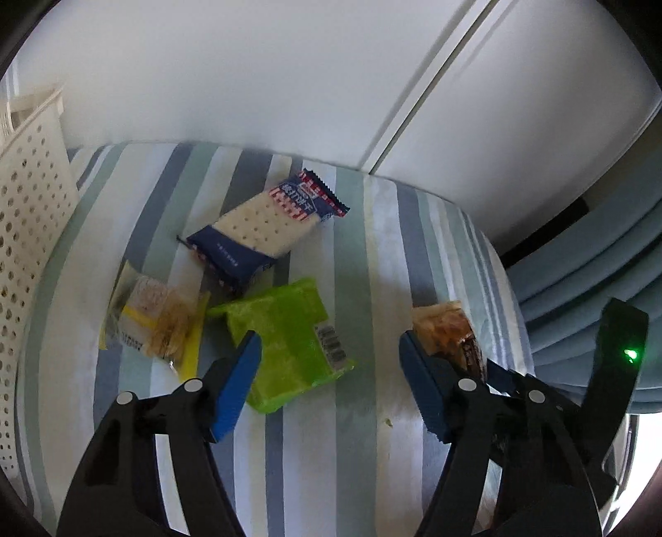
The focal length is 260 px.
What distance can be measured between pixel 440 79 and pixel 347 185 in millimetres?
139

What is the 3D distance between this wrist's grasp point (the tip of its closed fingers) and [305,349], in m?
0.01

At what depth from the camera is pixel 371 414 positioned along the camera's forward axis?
151 millimetres

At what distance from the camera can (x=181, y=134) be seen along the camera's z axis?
18.5cm

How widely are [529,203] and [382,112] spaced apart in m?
0.31

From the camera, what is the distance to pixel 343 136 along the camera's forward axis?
221mm

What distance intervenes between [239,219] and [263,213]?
17 mm

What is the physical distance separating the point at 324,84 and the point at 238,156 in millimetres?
98

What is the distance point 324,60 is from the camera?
0.15 metres

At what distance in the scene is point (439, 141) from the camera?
22.6cm

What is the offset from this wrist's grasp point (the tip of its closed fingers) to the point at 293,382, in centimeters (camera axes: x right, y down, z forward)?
(-1.7, 2.3, -0.7)

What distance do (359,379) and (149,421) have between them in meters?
0.13

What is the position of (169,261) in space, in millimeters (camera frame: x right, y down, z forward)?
(-103, -6, 144)

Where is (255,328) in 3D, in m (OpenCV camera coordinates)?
(-0.038, 0.030, 0.128)

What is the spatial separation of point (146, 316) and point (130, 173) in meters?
0.14

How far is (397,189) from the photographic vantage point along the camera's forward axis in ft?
0.85

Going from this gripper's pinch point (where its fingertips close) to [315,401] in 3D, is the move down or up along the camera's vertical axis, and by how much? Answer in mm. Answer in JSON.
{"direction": "down", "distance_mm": 45}

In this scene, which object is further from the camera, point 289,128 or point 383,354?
point 289,128

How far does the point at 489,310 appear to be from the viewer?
24.5cm

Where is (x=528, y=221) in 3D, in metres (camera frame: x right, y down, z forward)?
(0.373, -0.093, 0.358)

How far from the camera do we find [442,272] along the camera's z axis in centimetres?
23.6

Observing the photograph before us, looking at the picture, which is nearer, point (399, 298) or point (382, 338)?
point (382, 338)

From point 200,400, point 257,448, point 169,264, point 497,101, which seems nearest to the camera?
point 200,400

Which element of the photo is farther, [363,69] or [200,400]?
[363,69]

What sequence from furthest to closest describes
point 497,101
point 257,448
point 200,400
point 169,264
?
1. point 497,101
2. point 169,264
3. point 257,448
4. point 200,400

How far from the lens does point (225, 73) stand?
143 millimetres

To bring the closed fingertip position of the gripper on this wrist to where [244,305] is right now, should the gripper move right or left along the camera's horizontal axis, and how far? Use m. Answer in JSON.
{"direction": "left", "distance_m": 0.044}
